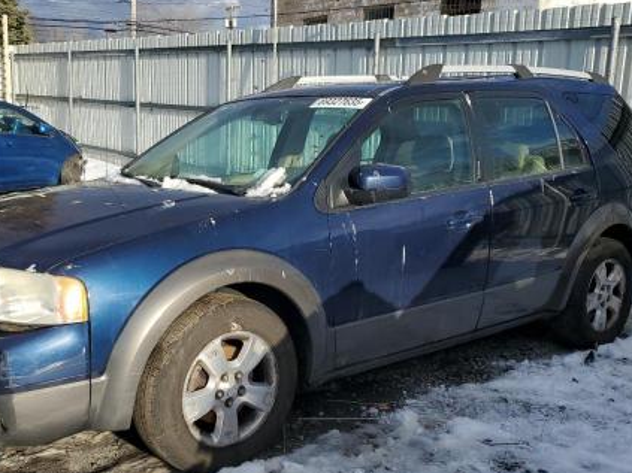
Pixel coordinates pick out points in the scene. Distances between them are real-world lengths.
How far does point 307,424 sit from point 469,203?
1.47 m

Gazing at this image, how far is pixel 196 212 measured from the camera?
3477 mm

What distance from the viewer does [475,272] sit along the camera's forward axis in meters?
4.38

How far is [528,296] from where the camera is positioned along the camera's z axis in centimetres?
479

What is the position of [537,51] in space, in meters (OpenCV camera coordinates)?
(2.40, -2.01, 8.93)

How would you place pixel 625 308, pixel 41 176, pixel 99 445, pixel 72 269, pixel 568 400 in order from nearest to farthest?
pixel 72 269 → pixel 99 445 → pixel 568 400 → pixel 625 308 → pixel 41 176

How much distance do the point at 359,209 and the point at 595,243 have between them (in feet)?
6.96

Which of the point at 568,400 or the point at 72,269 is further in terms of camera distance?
the point at 568,400

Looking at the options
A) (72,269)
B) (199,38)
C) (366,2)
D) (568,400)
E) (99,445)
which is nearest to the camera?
(72,269)

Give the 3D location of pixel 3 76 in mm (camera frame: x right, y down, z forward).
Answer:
(-8672, -4450, 21539)

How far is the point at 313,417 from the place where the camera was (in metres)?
4.13

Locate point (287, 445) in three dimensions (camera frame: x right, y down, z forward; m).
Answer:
(-0.14, 1.01, 3.76)

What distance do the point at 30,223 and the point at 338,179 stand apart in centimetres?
143

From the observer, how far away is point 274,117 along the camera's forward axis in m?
4.42

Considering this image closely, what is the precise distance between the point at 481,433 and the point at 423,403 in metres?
0.44

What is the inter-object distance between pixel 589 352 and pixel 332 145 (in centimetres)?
250

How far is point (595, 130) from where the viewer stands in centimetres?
526

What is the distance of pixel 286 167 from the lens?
3.90 metres

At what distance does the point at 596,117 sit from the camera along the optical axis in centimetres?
533

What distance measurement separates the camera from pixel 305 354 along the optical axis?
3.72m

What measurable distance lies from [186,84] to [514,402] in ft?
35.0

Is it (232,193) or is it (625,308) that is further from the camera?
(625,308)
